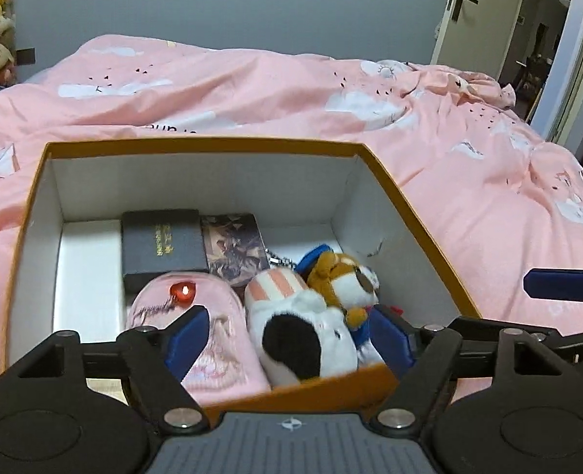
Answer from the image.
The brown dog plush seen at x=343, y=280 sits 0.290 metres from the camera.
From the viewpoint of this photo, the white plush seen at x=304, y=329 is 0.220 metres away.
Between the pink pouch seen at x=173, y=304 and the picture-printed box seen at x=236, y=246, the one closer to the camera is the pink pouch.
